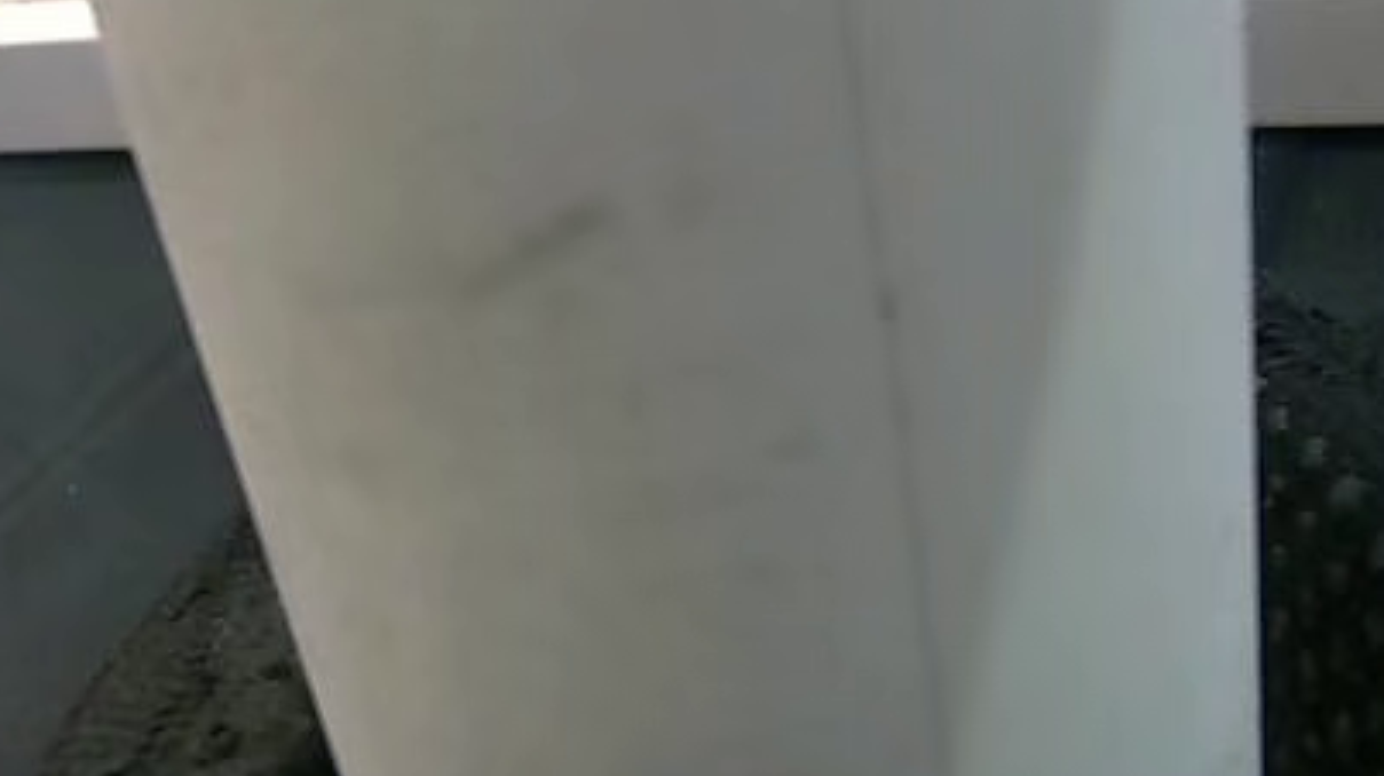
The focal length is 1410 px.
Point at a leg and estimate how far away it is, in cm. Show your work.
Pixel: (647, 300)
Edges: (184, 292), (1250, 222)
Apparent size = sqrt((1250 - 184)**2 + (292 - 222)**2) = 1068 px
Physical size ~ 4.5 cm
Depth = focal length * physical size / apparent size = 1410 * 4.5 / 1068 = 5.9 cm
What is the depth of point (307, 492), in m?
0.06
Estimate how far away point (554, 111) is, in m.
0.05
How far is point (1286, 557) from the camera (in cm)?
6.7
